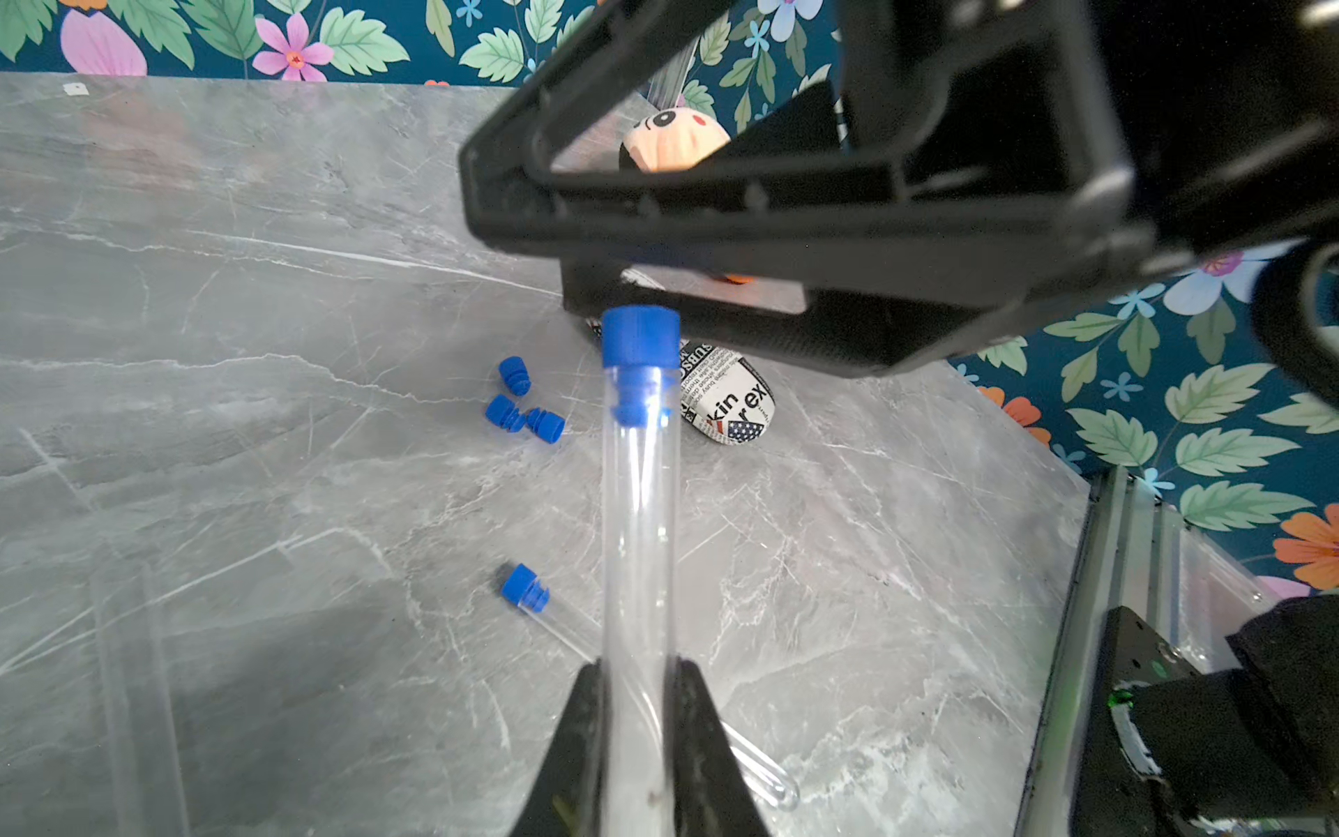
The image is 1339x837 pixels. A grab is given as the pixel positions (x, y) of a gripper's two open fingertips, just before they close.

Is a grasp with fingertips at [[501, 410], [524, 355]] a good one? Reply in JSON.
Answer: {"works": false, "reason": "blocked"}

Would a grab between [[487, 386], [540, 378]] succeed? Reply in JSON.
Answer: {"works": true}

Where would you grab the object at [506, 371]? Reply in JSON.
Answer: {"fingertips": [[484, 386], [543, 379]]}

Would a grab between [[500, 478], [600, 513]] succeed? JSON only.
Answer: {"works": false, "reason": "misses"}

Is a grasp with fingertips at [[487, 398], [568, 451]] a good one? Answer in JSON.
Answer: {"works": true}

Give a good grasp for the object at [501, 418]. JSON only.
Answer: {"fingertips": [[476, 403], [577, 445]]}

